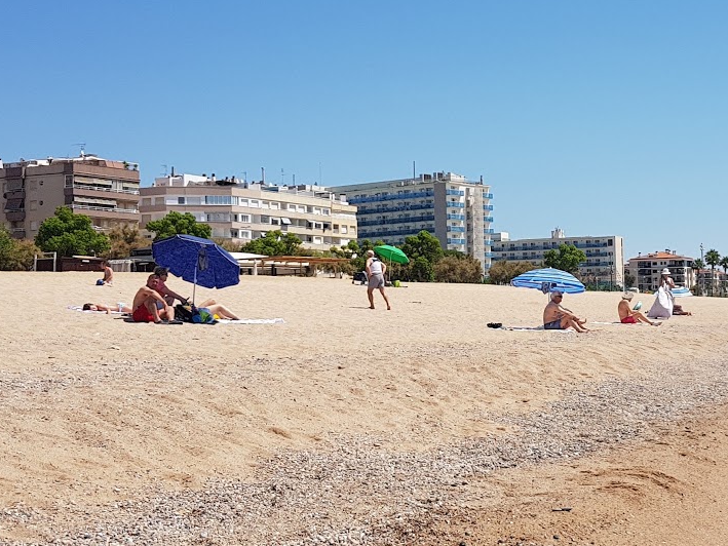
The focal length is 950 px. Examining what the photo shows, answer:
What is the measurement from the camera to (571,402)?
38.2 ft

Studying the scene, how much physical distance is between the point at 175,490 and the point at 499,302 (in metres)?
28.9

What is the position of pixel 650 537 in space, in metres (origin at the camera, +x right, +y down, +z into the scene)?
(1.99, 1.85, 6.41)

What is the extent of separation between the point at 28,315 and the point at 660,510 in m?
13.6

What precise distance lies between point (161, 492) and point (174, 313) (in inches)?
453

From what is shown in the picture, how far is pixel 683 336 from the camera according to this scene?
21561mm

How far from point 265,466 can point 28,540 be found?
7.68ft

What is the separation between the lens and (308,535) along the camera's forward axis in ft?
19.8

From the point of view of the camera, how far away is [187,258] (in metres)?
21.4

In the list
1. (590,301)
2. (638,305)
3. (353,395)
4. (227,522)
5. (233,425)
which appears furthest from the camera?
(638,305)

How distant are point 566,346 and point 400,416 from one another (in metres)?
7.67

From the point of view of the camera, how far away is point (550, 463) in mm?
8327

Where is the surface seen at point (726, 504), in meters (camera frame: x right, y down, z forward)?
(2.98, 1.93, 7.49)

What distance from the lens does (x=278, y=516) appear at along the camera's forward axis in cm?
645

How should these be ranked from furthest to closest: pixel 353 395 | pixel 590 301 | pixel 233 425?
pixel 590 301 > pixel 353 395 > pixel 233 425

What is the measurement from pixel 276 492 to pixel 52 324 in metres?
10.2

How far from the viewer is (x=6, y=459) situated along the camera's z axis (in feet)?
23.7

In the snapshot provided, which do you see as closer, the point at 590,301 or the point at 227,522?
the point at 227,522

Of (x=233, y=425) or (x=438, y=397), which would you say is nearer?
(x=233, y=425)

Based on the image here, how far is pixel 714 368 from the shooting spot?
652 inches

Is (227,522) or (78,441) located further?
(78,441)

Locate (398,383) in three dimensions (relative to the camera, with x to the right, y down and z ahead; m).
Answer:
(0.43, 1.30, 11.29)

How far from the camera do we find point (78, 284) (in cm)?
2919
